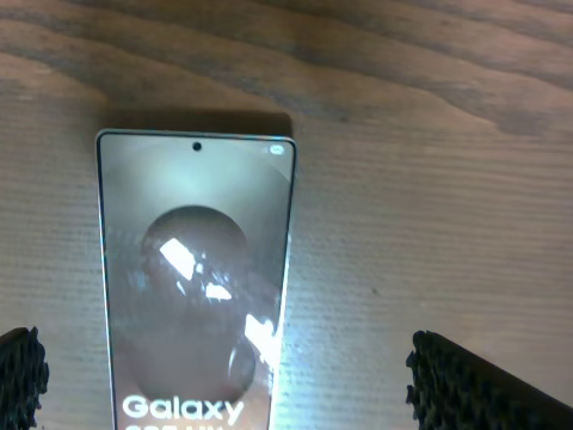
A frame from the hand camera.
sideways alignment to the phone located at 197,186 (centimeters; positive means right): -1.4
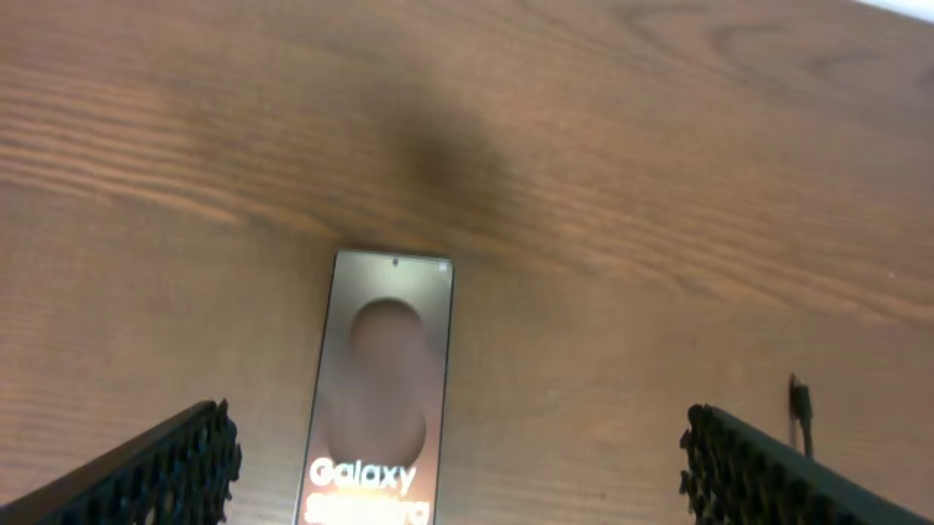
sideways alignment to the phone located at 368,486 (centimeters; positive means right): -5.7
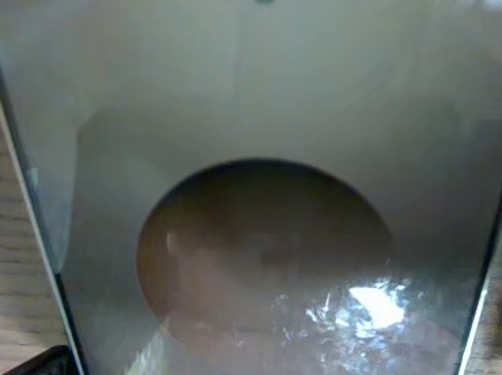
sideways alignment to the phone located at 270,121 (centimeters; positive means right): -0.5
